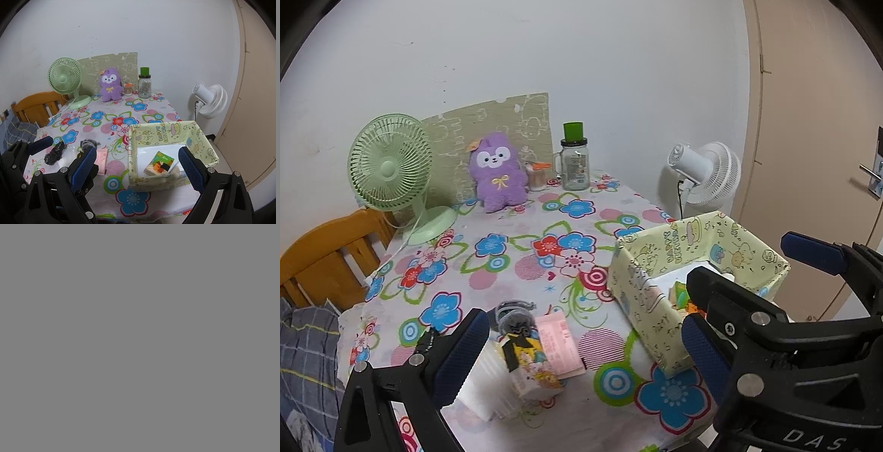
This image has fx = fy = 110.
Query: Distance of the spot at pixel <197, 69> from the lens? Answer in m. Leave out the unit.
Result: 0.690
Query: Distance of the yellow box at <165, 133> from the lens? Answer in m. Leave out the unit.
Result: 0.298
Query: Distance of the spot at pixel <162, 105> from the lens? Answer in m. Leave out the unit.
Result: 0.572
